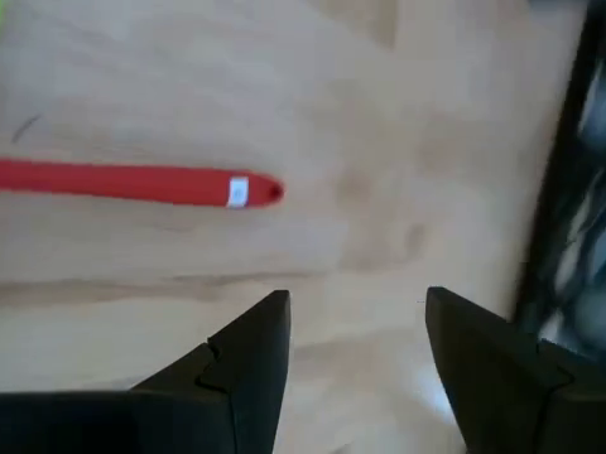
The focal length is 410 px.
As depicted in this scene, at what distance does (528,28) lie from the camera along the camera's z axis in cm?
34.3

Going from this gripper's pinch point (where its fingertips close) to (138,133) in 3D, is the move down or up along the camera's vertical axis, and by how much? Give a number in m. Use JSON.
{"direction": "up", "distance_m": 0.058}

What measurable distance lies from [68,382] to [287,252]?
11.9cm

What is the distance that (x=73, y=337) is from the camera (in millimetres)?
169

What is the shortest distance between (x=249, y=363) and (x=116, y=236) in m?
0.125

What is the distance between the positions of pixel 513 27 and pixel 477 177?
0.124 meters

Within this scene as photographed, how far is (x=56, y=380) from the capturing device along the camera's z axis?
169 millimetres

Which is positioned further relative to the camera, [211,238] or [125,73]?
[211,238]

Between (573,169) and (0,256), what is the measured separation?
0.480 m

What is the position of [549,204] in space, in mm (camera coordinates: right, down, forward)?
(268, -24, 431)

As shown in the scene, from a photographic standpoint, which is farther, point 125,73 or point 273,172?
point 273,172

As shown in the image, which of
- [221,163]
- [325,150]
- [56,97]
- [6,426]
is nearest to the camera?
[6,426]

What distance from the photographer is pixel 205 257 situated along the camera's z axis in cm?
20.0

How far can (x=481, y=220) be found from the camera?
37.2 cm

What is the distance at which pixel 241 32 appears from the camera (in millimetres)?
184

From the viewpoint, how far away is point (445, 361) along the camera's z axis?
9.1 centimetres

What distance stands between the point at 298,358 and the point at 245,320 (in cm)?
18.7

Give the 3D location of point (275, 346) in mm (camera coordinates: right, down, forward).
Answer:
(-6, 25, 85)

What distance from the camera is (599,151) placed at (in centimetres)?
40.3

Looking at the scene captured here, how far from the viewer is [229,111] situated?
0.190 metres

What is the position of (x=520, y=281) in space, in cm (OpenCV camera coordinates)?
(24.8, 6.3, 45.4)

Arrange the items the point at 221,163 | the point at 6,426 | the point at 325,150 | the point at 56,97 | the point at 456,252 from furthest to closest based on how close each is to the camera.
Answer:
the point at 456,252, the point at 325,150, the point at 221,163, the point at 56,97, the point at 6,426

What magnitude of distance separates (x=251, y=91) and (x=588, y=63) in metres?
0.399

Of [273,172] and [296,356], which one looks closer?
[273,172]

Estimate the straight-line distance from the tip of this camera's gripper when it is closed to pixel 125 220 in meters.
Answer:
0.110

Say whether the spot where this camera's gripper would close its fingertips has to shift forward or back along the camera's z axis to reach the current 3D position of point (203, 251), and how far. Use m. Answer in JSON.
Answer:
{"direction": "forward", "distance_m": 0.090}

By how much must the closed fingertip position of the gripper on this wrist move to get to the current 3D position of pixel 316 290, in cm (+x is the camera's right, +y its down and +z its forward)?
(-0.6, 2.0, 14.7)
